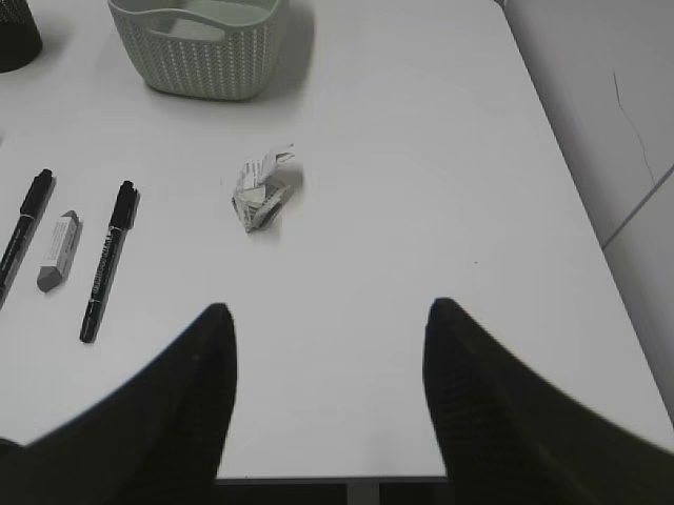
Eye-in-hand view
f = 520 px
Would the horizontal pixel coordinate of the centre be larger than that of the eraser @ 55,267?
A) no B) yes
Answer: B) yes
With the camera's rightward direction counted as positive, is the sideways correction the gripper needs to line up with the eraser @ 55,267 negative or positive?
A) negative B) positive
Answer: A) negative
